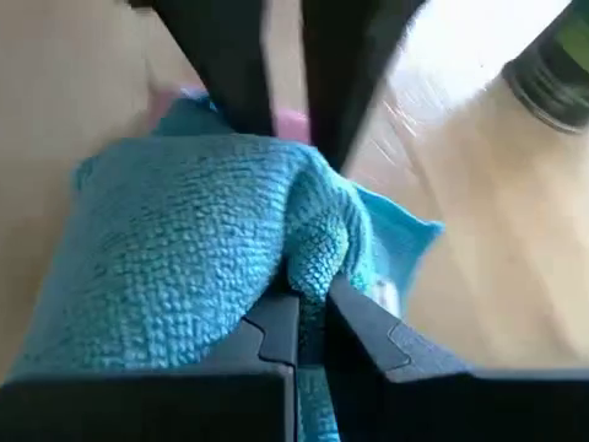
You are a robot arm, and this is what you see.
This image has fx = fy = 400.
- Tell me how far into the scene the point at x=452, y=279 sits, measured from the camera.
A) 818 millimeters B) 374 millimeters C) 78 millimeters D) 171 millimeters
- D)
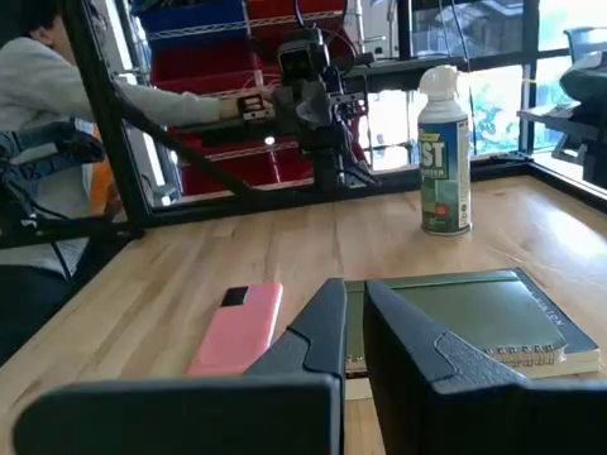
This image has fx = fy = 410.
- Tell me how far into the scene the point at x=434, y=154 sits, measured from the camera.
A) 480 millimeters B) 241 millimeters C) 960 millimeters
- A)
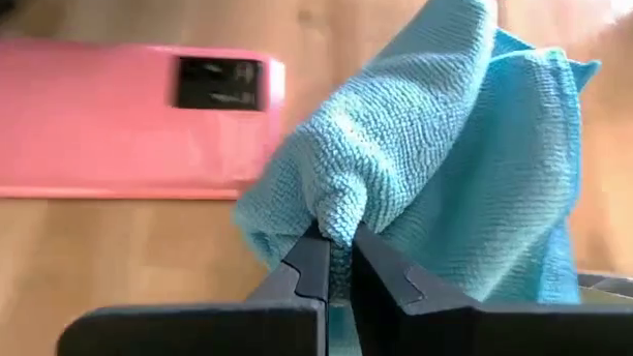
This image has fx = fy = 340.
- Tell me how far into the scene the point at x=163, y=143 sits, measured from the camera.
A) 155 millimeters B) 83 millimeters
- A)
